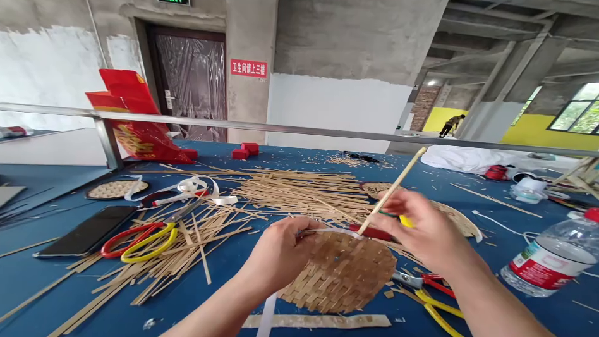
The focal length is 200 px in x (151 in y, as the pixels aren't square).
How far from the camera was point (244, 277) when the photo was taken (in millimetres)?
191

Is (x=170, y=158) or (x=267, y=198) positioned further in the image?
(x=170, y=158)

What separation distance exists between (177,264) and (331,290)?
0.887ft

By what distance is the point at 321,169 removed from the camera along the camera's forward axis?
944mm

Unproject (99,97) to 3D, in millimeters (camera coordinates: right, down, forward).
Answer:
(-627, -298, 595)

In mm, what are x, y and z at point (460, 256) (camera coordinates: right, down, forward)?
(146, 106, 189)

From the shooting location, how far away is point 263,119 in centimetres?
260.8

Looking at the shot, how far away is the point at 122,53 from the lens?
217.8cm

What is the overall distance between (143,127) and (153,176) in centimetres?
23.1

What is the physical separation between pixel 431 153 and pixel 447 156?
0.09 m

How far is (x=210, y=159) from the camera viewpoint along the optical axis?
931 mm

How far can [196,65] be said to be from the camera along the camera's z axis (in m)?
2.52

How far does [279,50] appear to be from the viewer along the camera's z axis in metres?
2.56

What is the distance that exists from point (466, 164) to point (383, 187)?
79.4 centimetres

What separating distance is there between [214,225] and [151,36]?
10.794 feet

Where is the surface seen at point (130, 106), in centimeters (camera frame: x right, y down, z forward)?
(-56.7, -27.7, 63.9)

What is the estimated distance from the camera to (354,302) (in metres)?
0.29

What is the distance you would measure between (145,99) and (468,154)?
64.59 inches

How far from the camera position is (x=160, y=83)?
2.66 m
